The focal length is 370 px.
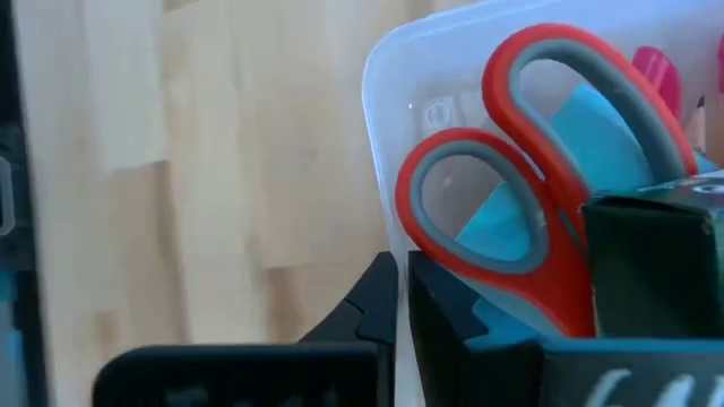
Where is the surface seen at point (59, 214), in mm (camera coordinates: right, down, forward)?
(-167, 5, 195)

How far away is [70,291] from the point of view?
0.193 meters

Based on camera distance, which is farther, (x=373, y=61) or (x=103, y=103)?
(x=103, y=103)

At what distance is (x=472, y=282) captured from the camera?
0.327ft

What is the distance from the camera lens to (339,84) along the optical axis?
145mm

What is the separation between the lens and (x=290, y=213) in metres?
0.152

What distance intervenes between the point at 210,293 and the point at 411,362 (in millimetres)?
94

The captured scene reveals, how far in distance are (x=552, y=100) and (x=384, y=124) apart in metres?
0.058

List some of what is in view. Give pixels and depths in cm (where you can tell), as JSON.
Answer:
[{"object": "pink pen", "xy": [655, 74]}, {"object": "pencil", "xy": [700, 113], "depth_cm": 11.0}, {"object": "red-handled scissors", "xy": [532, 204], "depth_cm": 9.8}]

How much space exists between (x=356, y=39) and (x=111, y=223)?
0.151m

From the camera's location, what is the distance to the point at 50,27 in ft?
0.641

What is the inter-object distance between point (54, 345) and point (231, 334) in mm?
117

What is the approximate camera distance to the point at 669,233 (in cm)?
6.5

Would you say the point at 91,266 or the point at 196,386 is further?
the point at 91,266

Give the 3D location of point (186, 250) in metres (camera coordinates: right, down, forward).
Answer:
(-0.085, 0.021, 0.169)

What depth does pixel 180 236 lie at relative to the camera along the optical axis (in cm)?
17.0

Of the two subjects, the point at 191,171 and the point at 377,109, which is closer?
the point at 377,109

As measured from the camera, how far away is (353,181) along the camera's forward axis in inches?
5.65
